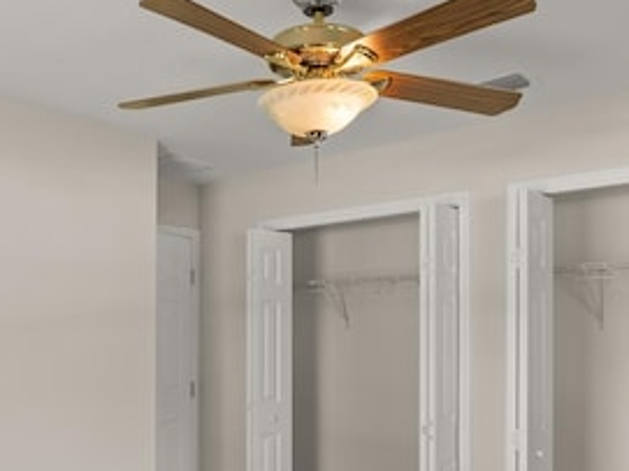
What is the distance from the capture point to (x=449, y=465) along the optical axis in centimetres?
358

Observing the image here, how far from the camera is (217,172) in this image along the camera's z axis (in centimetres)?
467

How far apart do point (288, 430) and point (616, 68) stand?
2608 mm

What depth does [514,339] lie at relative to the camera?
3193mm

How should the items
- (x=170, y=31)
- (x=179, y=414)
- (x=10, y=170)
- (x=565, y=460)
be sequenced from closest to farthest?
(x=170, y=31)
(x=10, y=170)
(x=565, y=460)
(x=179, y=414)

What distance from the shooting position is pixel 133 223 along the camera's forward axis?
12.0 ft

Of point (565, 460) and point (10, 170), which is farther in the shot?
point (565, 460)

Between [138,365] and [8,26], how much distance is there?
1.84 m

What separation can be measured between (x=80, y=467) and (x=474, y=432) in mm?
1960

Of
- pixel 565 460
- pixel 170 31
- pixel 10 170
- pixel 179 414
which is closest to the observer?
pixel 170 31

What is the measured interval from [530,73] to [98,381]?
237 centimetres

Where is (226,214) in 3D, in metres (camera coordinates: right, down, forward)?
(-0.62, -0.13, 4.84)

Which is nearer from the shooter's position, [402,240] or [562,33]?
[562,33]

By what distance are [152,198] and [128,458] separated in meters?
1.39

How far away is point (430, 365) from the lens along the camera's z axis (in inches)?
139

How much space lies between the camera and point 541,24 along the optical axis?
2.64m

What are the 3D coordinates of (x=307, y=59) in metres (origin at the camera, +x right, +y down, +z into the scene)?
(-0.03, -0.44, 1.89)

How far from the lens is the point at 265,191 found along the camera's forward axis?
4621 millimetres

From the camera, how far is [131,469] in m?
3.49

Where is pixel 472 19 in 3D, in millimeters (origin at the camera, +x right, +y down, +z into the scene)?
(342, -476, 1755)

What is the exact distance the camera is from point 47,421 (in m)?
3.10

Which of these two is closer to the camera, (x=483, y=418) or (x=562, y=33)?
(x=562, y=33)

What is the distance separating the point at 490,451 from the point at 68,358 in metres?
2.11
